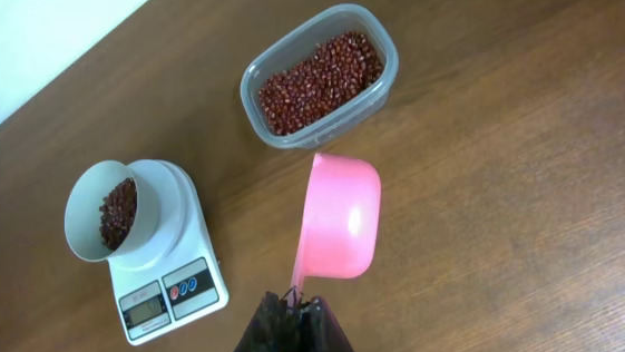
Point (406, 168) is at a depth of 38.8 centimetres.
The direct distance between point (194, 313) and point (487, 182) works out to 35.2 centimetres.
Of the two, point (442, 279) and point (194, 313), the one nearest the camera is point (442, 279).
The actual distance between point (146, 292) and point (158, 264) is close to 3.9 centimetres.
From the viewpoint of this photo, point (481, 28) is 39.6 centimetres away.
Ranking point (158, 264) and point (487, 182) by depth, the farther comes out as point (158, 264).
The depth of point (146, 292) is 44.3 centimetres.
